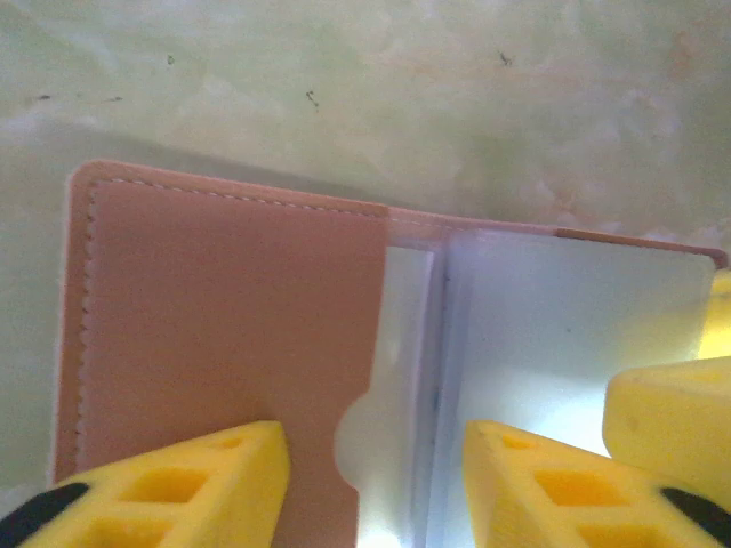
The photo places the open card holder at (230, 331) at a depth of 8.5 centimeters.
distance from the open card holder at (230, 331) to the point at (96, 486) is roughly 3.2 centimeters
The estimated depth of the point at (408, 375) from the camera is 10.0 centimeters.
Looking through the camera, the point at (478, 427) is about 8.2 centimeters away.
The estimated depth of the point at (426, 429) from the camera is 10.2 centimeters.
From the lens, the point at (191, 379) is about 8.3 centimeters away.
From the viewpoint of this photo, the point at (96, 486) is 6.2 centimeters away.
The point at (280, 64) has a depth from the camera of 9.6 centimeters.
